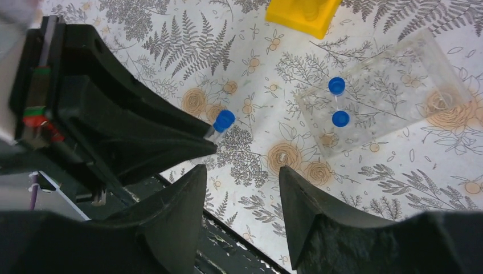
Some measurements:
moving the gripper right: does that increase its distance from the blue cap at (225, 119)? True or false?
Answer: True
On which side of the gripper's jaws does the floral table cover at (219, 60) appear in the photo, left or right?
Answer: Left
Toward the blue cap at (225, 119), does the floral table cover at (219, 60) need to move up or down in the image?
Answer: Down
